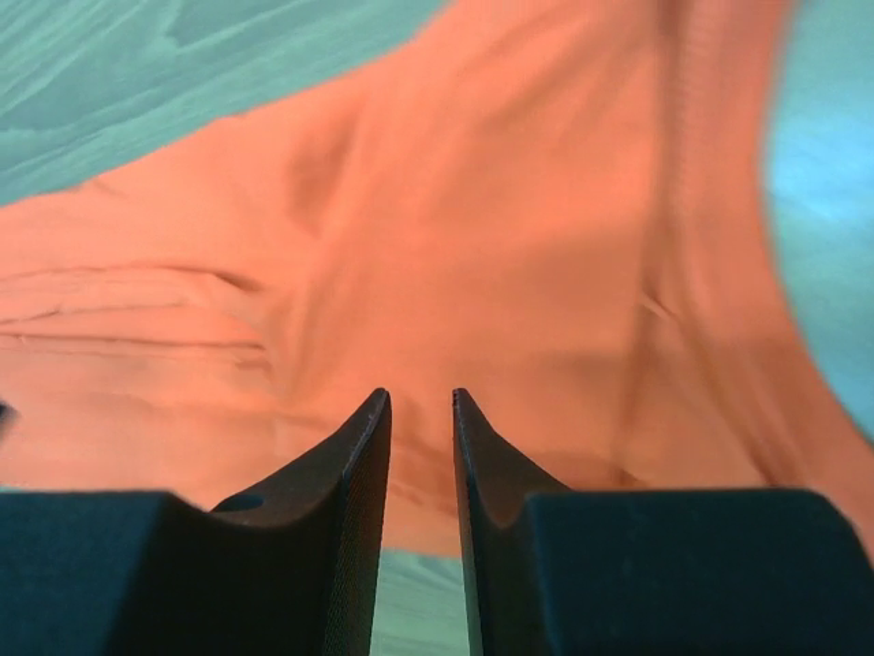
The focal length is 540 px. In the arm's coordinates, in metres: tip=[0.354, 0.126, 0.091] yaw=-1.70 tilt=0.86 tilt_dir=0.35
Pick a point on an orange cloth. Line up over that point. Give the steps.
Orange cloth: at (511, 212)
Where the gripper would land: (502, 362)
Error right in the image ≈ 0.005 m
Error up in the image ≈ 0.055 m
Image right, in the arm's axes = (cos(yaw), sin(yaw)) = (cos(-1.70), sin(-1.70)) = (-0.129, -0.992)
Image up, in the arm's axes = (-sin(yaw), cos(yaw)) = (0.992, -0.129)
Move = error right * image right + error up * image up = 0.005 * (-0.129, -0.992) + 0.055 * (0.992, -0.129) = (0.054, -0.012) m
Goal = tip + move = (0.354, 0.126) + (0.054, -0.012) = (0.408, 0.114) m
Length of the move = sqrt(0.054^2 + (-0.012)^2) = 0.055 m
Lined up to begin with (within 0.02 m)? 0.055 >= 0.02, so no
